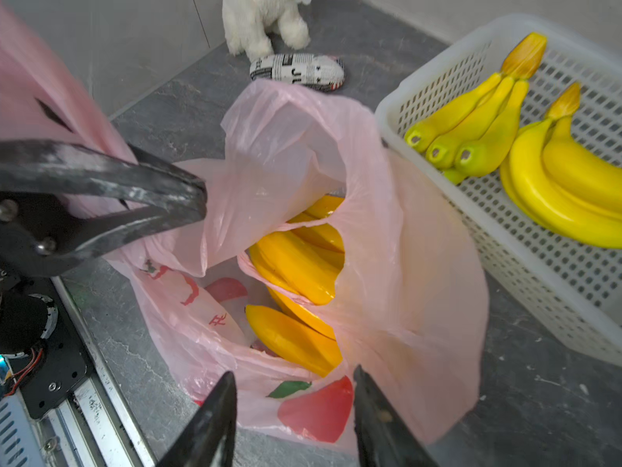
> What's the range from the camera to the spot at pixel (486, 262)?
30.8 cm
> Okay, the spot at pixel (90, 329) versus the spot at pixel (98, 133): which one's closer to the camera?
the spot at pixel (98, 133)
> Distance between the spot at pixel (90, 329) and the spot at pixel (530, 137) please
56.7 cm
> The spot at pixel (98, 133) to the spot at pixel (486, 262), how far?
35.7 cm
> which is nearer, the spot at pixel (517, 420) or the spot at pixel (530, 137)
the spot at pixel (517, 420)
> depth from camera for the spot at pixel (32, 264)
10.4 cm
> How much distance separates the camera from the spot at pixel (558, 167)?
29.0 cm
